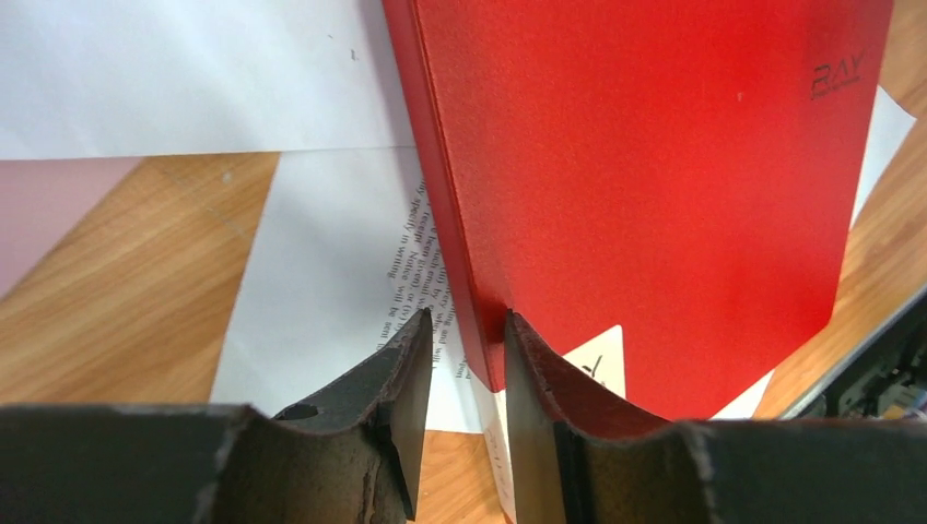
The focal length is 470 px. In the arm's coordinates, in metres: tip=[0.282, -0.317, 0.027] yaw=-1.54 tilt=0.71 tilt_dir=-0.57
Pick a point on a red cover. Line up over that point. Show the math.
Red cover: pixel (642, 128)
Going straight down, the gripper lands at: (467, 321)
Offset right in the image ≈ 0.065 m
Offset up in the image ≈ 0.059 m
Image right, in the arm's axes = (cos(yaw), sin(yaw)) = (cos(-1.54), sin(-1.54)) = (0.031, -1.000)
Image up, in the arm's axes = (-sin(yaw), cos(yaw)) = (1.000, 0.031)
Move = offset right × image right + offset up × image up = 0.065 × (0.031, -1.000) + 0.059 × (1.000, 0.031) = (0.061, -0.063) m
New position = tip + move = (0.282, -0.317) + (0.061, -0.063) = (0.343, -0.380) m
Length of the move = √(0.061² + (-0.063)²) = 0.088 m
Lined up before moving (within 0.02 m)? 0.088 ≥ 0.02, so no
